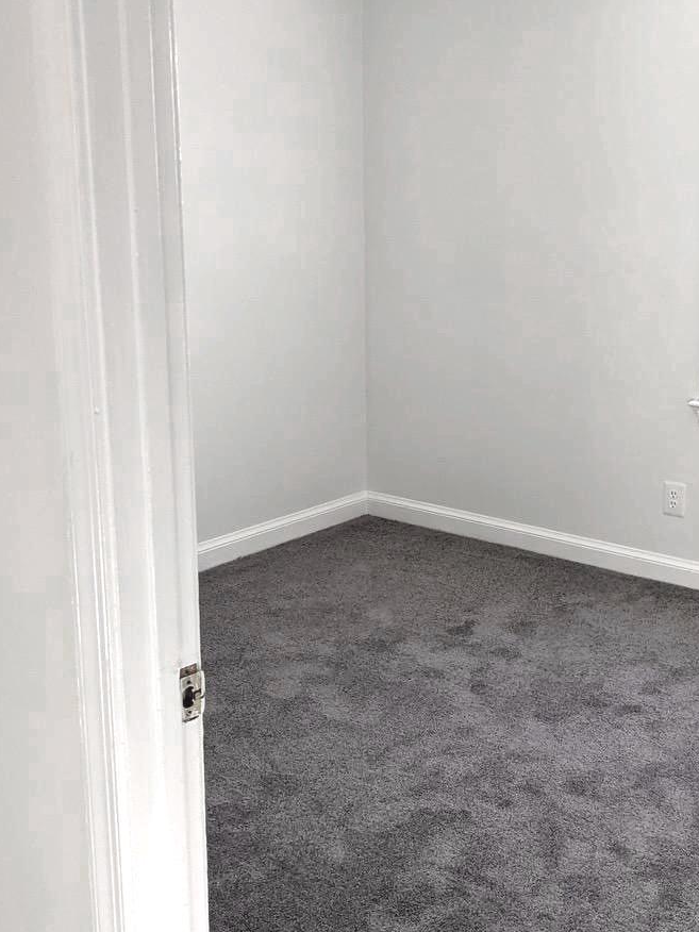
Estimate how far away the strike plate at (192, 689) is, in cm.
158.1
